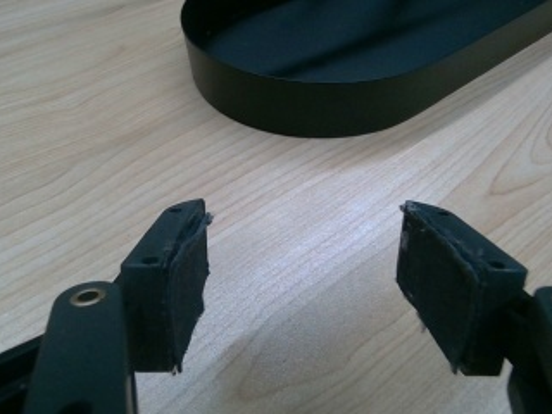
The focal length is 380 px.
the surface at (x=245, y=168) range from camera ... 17 centimetres
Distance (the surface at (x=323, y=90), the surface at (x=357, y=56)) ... 8 centimetres
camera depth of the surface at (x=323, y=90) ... 16 centimetres
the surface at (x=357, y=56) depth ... 23 centimetres
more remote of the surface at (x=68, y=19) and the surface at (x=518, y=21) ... the surface at (x=68, y=19)
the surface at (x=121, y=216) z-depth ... 15 centimetres
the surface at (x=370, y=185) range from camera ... 16 centimetres
